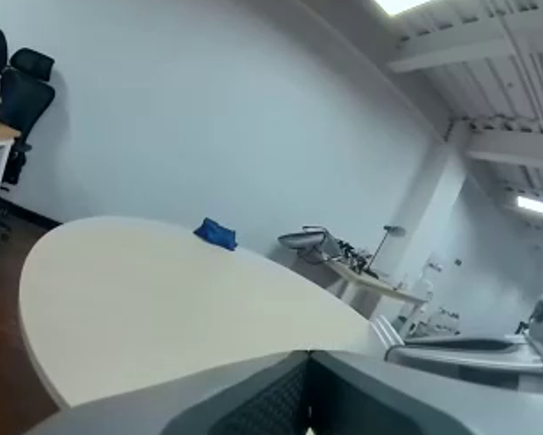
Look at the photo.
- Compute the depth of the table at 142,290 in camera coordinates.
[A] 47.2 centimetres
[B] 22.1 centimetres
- [A]
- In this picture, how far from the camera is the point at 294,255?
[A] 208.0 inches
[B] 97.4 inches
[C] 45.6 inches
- [B]
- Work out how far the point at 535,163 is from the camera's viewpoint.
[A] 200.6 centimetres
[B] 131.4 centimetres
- [A]
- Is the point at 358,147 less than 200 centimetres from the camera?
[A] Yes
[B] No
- [B]
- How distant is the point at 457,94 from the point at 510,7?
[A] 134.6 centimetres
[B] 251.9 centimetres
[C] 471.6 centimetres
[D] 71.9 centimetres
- [A]
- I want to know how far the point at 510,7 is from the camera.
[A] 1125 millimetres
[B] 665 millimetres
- [A]
